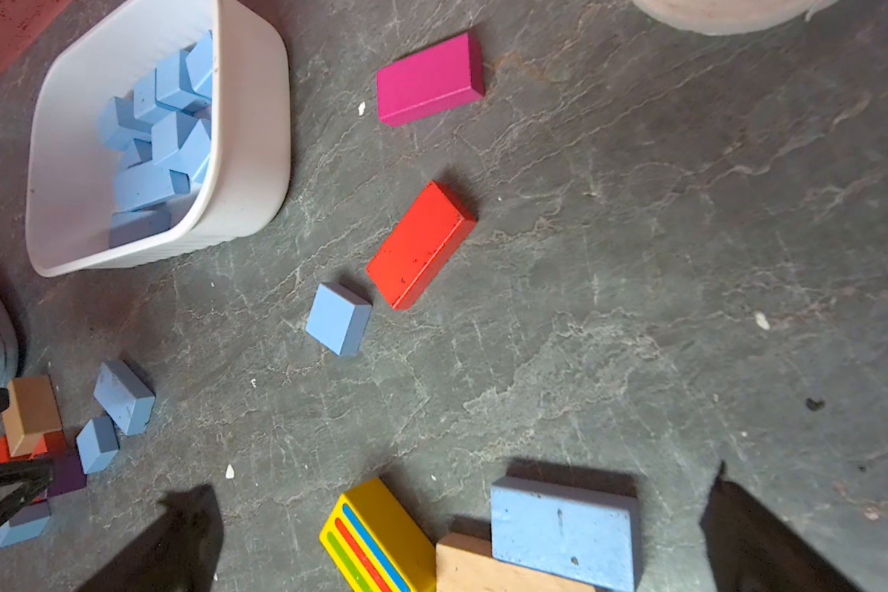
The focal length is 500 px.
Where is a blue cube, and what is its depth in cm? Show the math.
Pixel: (339, 314)
Edges: (329, 348), (348, 289)
Size in the image = √((348 − 329)² + (348 − 289)²) = 62 px
True size ≈ 3.3 cm
Distance = focal length × true size / size in the image = 500 × 3.3 / 62 = 26.6 cm
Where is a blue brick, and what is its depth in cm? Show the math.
Pixel: (561, 530)
Edges: (491, 521), (639, 546)
Size in the image = √((639 − 491)² + (546 − 521)²) = 150 px
True size ≈ 6.1 cm
Distance = focal length × true size / size in the image = 500 × 6.1 / 150 = 20.3 cm
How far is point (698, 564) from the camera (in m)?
0.189
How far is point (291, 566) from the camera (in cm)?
29.5
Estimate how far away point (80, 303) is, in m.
0.465
